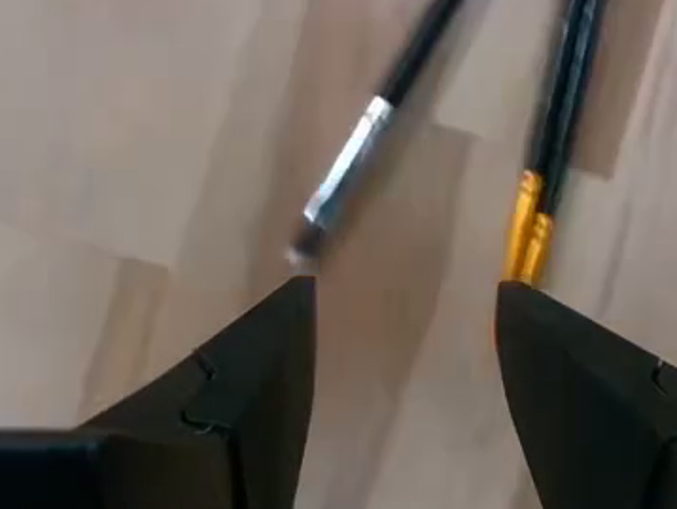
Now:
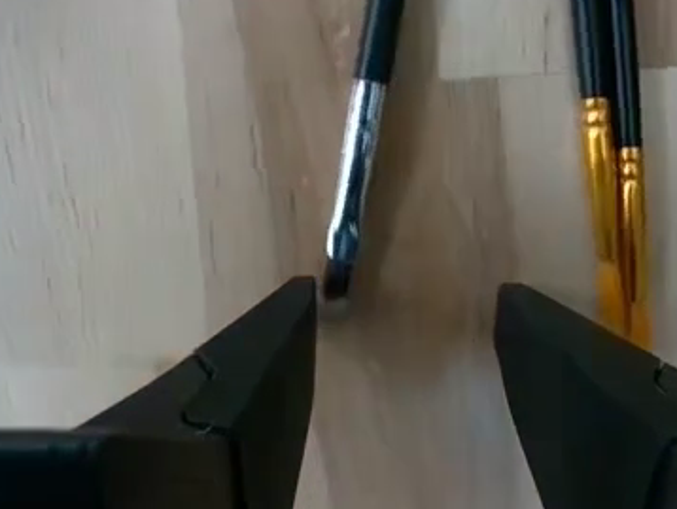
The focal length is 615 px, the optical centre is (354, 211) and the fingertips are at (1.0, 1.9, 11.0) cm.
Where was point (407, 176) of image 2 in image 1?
[382, 183]
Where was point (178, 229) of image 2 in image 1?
[191, 159]
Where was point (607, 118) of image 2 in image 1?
[537, 190]
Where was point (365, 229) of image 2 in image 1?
[342, 208]
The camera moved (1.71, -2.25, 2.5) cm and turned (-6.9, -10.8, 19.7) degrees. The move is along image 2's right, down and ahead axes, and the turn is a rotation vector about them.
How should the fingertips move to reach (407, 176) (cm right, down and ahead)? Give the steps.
Same point in image 1: (382, 183)
Lens distortion: small
Without the rotation = (382, 183) rotated by (6.9, 10.8, -19.7) degrees = (475, 79)
Disparity in y = 79 − 176 = -97 px
Pixels from centre = 79 − 211 = -132 px
Depth = (focal length × move down − pixels from centre × move ahead) ÷ disparity = (615 × (-2.25) − (-132) × 2.5) ÷ (-97) = (-1383.75 − (-330)) ÷ (-97) = -1053.75 ÷ (-97) = 10.9 cm
Right of the camera = (x − centre x) × depth ÷ focal length = (407 − 354) × 10.9 ÷ 615 = 0.9 cm
Down from the camera = (y − centre y) × depth ÷ focal length = (176 − 211) × 10.9 ÷ 615 = -0.6 cm
From the fingertips = (right, down, depth) − fingertips = (0.9, -0.6, 10.9) − (1.0, 1.9, 11.0) = (-0.1, -2.5, -0.1) cm
Between the fingers? no
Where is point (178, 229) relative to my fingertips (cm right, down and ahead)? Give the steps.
Same point in image 1: (191, 159)
Lens distortion: small
Without the rotation = (191, 159) rotated by (6.9, 10.8, -19.7) degrees = (287, 125)
Disparity in x = 287 − 178 = 109 px
Pixels from centre = 287 − 354 = -67 px
Depth = (focal length × move right − pixels from centre × move ahead) ÷ disparity = (615 × 1.71 − (-67) × 2.5) ÷ 109 = (1051.65 − (-167.5)) ÷ 109 = 1219.15 ÷ 109 = 11.2 cm
Right of the camera = (x − centre x) × depth ÷ focal length = (178 − 354) × 11.2 ÷ 615 = -3.2 cm
Down from the camera = (y − centre y) × depth ÷ focal length = (229 − 211) × 11.2 ÷ 615 = 0.3 cm
From the fingertips = (right, down, depth) − fingertips = (-3.2, 0.3, 11.2) − (1.0, 1.9, 11.0) = (-4.2, -1.6, 0.2) cm
Between the fingers? maybe
